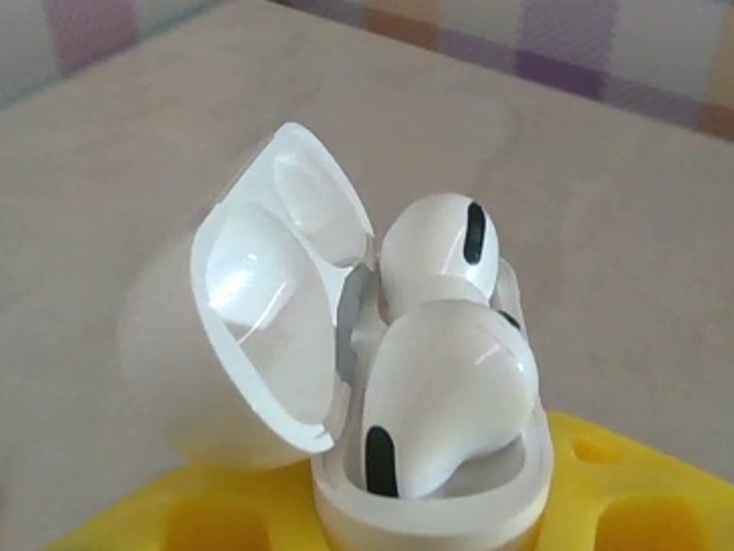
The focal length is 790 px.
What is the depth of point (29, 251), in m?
0.475
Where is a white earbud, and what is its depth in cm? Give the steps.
Location: (440, 255)
Edge pixels: (379, 264), (496, 241)
Size in the image = sqrt((496 - 379)^2 + (264 - 241)^2) = 119 px
Physical size: about 1.4 cm
Distance = focal length * physical size / size in the image = 790 * 1.4 / 119 = 9.3 cm
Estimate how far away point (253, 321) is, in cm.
6.8
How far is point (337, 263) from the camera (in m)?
0.091
